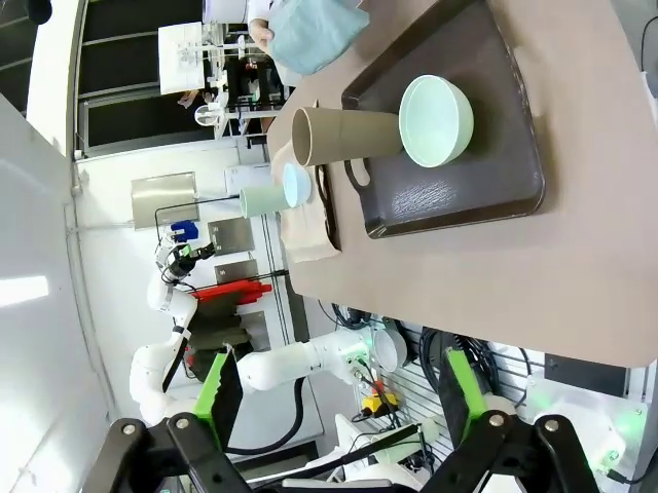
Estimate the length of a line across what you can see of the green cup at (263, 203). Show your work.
Real span ≈ 8.1 cm
Opposite edges: (260, 186), (266, 213)
Span in pixels = √((266 − 260)² + (213 − 186)²) = 28 px
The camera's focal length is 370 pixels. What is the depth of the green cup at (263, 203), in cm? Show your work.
Depth = focal length × real span / span in pixels = 370 × 8.1 / 28 = 107.0 cm
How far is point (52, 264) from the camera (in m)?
3.049
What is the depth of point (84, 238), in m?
3.882
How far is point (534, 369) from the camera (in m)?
0.563
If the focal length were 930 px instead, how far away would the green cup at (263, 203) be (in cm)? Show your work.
Depth = focal length × real span / span in pixels = 930 × 8.1 / 28 = 269.0 cm
